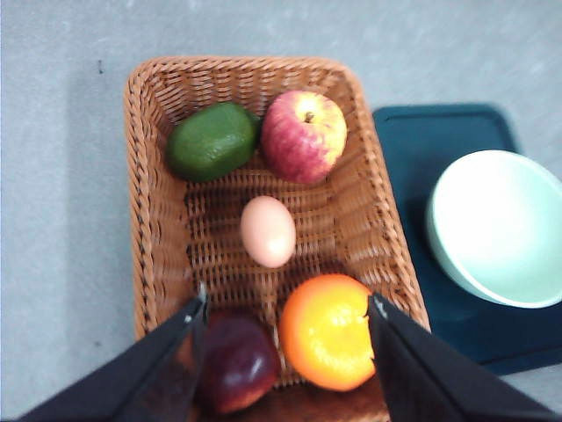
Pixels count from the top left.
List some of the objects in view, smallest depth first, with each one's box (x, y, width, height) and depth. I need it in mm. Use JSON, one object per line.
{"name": "red yellow apple", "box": [197, 311, 83, 103], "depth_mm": 252}
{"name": "orange fruit", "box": [279, 274, 96, 117], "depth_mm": 268}
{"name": "red yellow apple", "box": [261, 91, 86, 93], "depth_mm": 305}
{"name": "brown egg", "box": [241, 196, 55, 72], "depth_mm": 309}
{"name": "green avocado", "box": [165, 102, 94, 80], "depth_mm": 309}
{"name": "brown wicker basket", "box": [125, 57, 304, 365], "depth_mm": 329}
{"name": "light green bowl", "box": [426, 150, 136, 158], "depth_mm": 397}
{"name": "dark blue tray", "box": [373, 105, 189, 270], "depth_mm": 420}

